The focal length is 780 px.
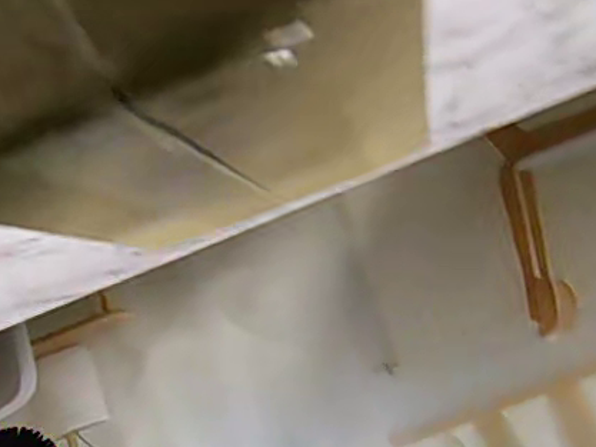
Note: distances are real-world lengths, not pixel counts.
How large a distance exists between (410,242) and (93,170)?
56.0cm

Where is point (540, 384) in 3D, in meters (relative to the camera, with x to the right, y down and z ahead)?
(0.187, 0.127, 0.613)

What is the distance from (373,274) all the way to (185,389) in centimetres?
18.5

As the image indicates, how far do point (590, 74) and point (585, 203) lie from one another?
219 mm

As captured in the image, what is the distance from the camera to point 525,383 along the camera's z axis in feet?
2.021

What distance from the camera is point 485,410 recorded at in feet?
2.021

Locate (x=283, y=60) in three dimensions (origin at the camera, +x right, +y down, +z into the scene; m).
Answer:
(-0.002, -0.022, 0.111)

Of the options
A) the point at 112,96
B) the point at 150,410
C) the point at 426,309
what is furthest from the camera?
the point at 426,309

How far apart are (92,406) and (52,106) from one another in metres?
0.548

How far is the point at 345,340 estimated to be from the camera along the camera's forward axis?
646mm

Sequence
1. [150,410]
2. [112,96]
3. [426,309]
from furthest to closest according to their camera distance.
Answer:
[426,309] > [150,410] > [112,96]

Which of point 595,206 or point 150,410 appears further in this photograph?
point 595,206

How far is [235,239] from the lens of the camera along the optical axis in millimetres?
638

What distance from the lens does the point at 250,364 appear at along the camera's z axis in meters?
0.623

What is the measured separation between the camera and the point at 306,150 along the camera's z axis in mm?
170

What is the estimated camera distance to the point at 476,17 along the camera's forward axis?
0.936ft

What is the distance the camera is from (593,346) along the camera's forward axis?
61.4 cm

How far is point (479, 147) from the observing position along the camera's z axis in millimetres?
693

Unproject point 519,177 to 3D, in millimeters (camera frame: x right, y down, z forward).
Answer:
(183, -36, 679)

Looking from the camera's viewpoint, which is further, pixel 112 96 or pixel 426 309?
pixel 426 309

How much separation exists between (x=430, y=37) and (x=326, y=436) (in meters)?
0.412

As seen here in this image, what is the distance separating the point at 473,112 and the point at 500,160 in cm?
26.4
